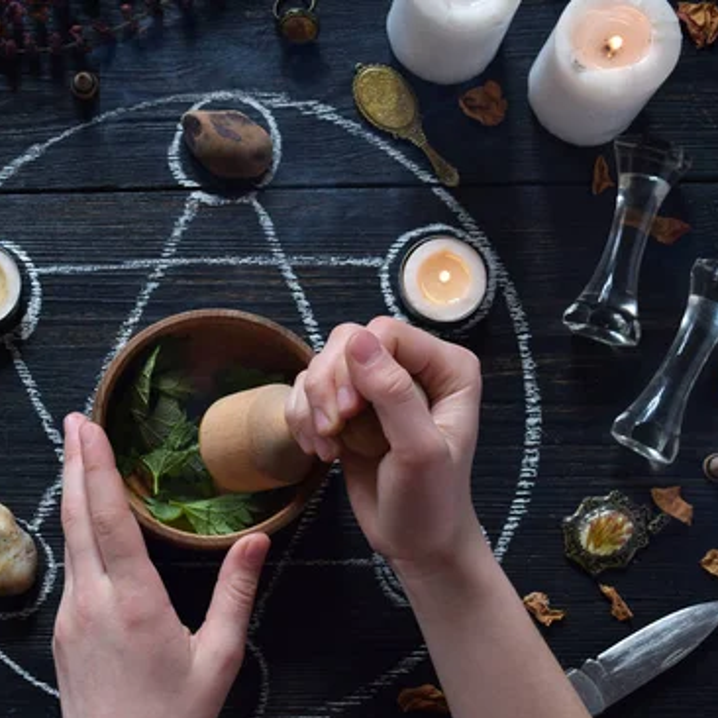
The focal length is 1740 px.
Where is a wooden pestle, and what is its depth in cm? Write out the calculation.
Pixel: (269, 440)
Endpoints: (199, 444), (385, 436)
Size in pixels = sqrt((385 - 199)^2 + (444 - 436)^2) = 186 px
Real size: about 8.2 cm
Depth = focal length * real size / size in pixels = 1740 * 8.2 / 186 = 76.7 cm
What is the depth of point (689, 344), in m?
0.845
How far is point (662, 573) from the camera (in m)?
0.843
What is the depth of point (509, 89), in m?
0.863
